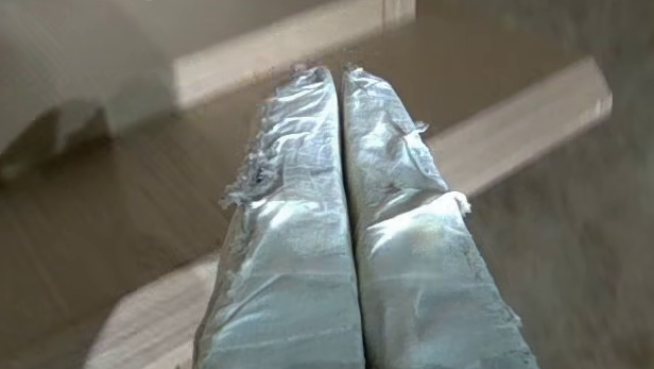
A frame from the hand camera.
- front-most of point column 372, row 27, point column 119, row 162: point column 119, row 162
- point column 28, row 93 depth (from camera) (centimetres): 21.3
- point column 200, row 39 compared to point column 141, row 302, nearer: point column 141, row 302
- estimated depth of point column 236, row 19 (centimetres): 24.9
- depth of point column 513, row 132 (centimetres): 22.8
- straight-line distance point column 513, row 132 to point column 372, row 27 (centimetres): 7.6
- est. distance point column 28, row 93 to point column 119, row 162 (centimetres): 4.0
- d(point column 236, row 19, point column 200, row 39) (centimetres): 1.9
